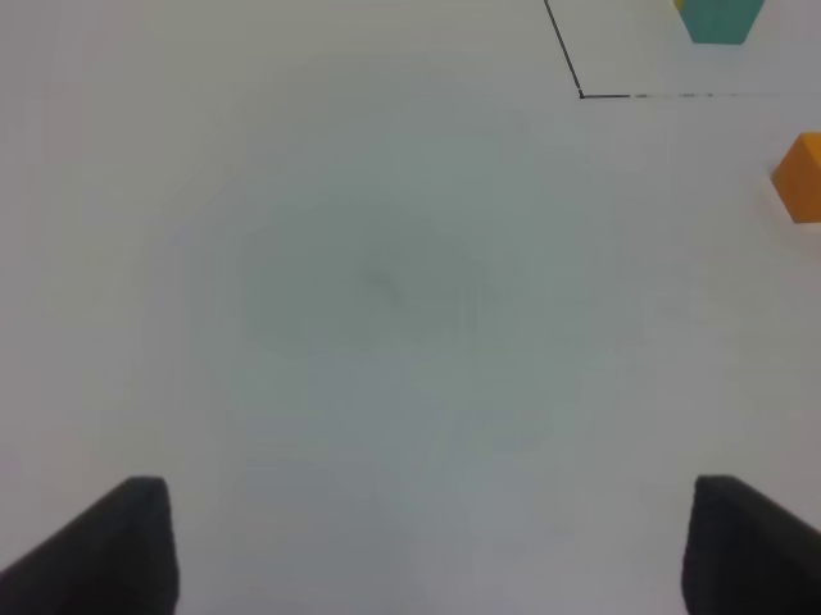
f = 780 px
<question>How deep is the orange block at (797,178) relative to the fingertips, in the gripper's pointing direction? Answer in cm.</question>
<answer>37.3 cm</answer>
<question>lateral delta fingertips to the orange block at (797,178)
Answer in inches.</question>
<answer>right 9.1 in</answer>
